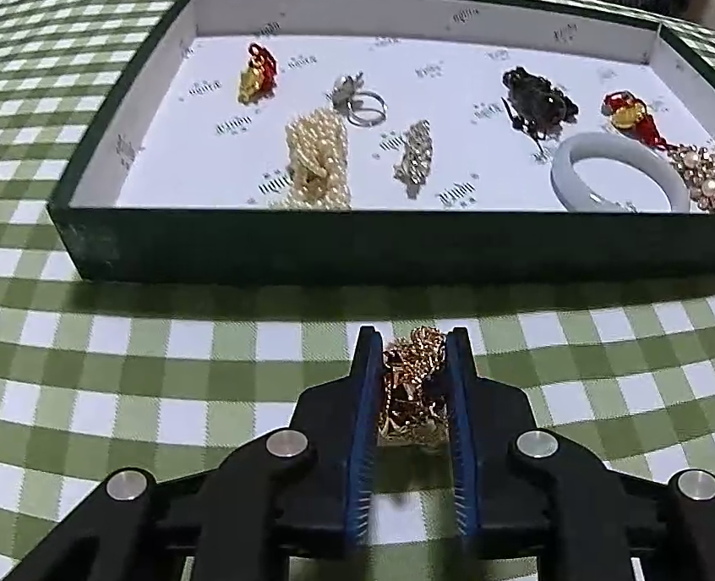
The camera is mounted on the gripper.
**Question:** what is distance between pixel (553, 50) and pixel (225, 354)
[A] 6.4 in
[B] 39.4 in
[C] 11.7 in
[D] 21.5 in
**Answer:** [C] 11.7 in

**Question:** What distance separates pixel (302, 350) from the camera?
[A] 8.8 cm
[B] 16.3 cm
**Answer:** [B] 16.3 cm

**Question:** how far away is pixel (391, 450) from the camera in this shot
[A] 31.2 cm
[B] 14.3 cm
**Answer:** [B] 14.3 cm

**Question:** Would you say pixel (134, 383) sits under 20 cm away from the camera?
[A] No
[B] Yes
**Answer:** [B] Yes

